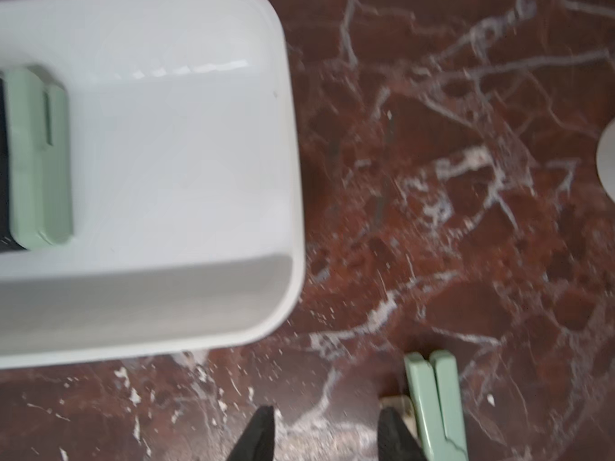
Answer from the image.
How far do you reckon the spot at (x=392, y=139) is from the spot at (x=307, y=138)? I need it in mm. 79 millimetres
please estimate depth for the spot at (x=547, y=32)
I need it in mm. 278 millimetres
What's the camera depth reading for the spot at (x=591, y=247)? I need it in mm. 255 millimetres
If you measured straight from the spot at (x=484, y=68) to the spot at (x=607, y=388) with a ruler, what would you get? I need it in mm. 282 millimetres
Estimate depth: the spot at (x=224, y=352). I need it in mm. 280 millimetres
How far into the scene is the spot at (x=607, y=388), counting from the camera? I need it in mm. 242 millimetres
